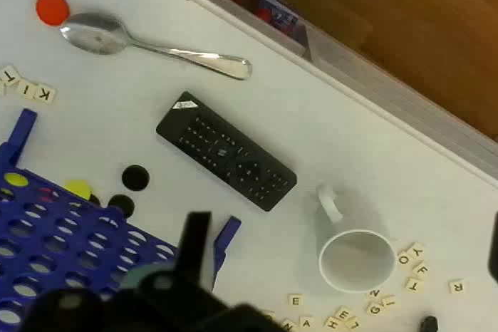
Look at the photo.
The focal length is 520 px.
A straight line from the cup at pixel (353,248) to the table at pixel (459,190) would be 6 inches long.
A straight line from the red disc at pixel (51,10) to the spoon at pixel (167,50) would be 5 inches long.
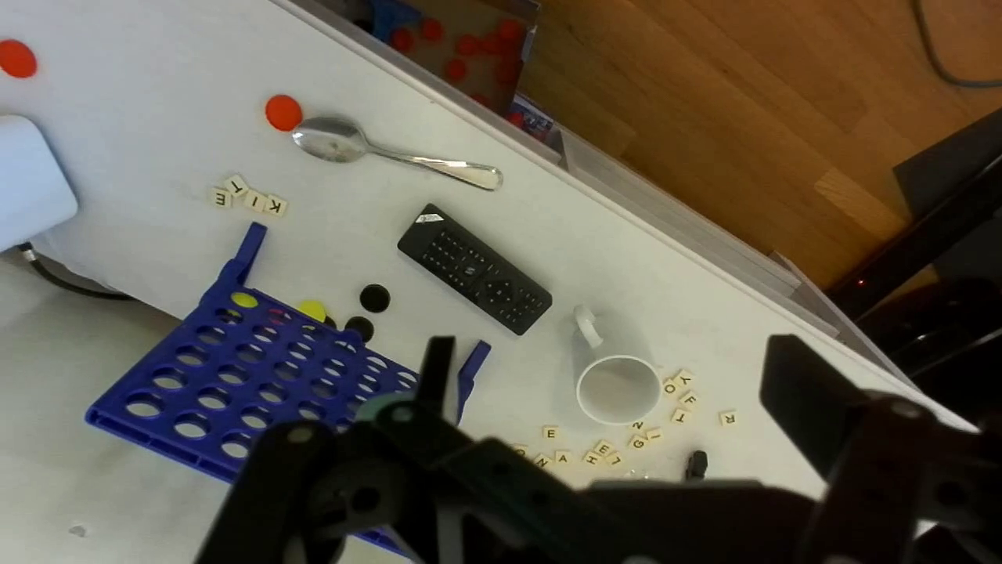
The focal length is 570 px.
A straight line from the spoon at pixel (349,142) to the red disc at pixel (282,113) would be 3 inches long.
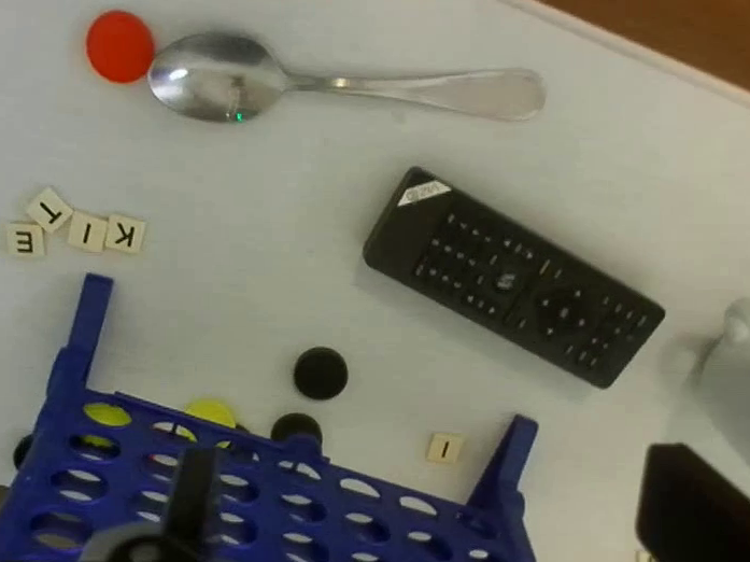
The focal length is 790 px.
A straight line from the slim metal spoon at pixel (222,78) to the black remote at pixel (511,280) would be 7 inches long.
